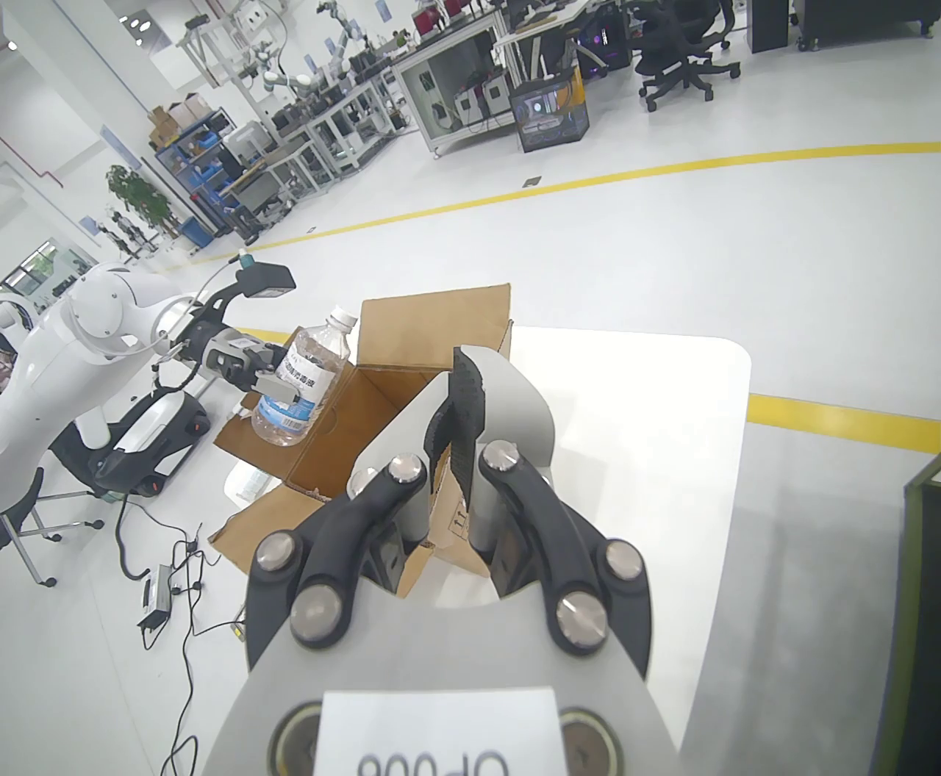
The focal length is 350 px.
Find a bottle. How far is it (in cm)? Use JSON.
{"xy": [315, 359], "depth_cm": 39.6}
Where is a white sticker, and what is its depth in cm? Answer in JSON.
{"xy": [488, 731], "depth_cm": 4.4}
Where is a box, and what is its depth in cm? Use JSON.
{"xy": [409, 338], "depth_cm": 56.7}
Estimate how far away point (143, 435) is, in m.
1.877
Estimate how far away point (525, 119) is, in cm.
264.1
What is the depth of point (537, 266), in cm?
190.5
